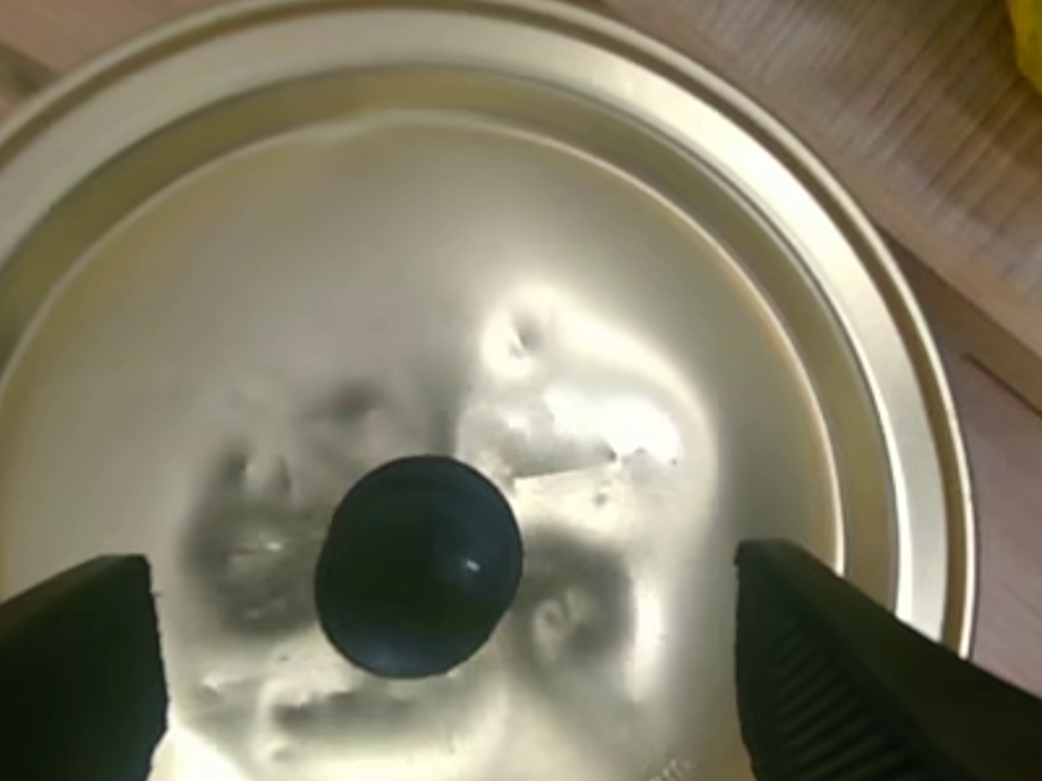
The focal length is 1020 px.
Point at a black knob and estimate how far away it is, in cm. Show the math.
Location: (421, 562)
Endpoints: (334, 513), (497, 621)
Apparent span = sqrt((497 - 334)^2 + (621 - 513)^2) = 196 px
Actual span ≈ 2.5 cm
Distance = focal length * actual span / apparent span = 1020 * 2.5 / 196 = 13.0 cm
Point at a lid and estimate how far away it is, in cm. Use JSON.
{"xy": [322, 236], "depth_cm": 15.0}
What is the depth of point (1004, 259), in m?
0.23
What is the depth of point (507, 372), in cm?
15.0
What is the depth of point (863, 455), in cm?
16.1
